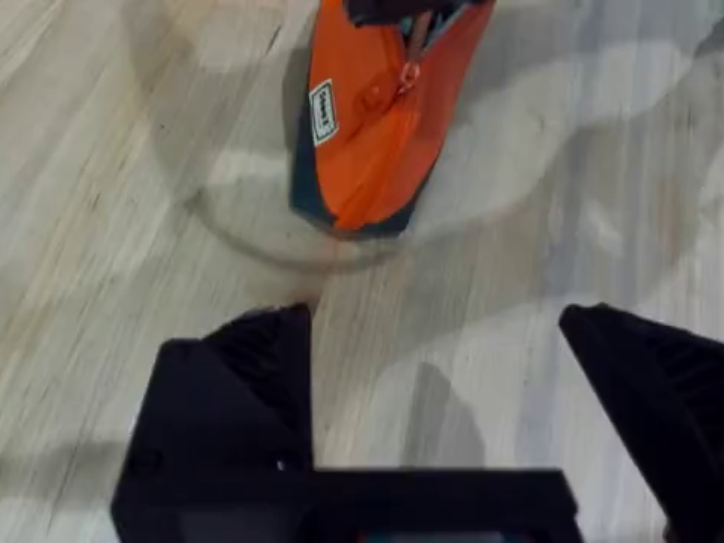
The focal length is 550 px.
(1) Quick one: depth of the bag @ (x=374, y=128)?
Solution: Roughly 29.6 cm from the viewpoint.
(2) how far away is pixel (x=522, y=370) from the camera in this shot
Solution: That's 35.3 cm.
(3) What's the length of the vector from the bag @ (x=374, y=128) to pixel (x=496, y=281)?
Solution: Close to 13.8 cm.
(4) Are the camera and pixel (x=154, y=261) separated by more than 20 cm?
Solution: Yes.
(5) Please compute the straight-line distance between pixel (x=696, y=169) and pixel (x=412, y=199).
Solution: It comes to 25.3 cm.
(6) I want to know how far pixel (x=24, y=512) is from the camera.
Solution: Roughly 25.1 cm.
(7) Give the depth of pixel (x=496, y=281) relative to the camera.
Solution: Its depth is about 37.1 cm.
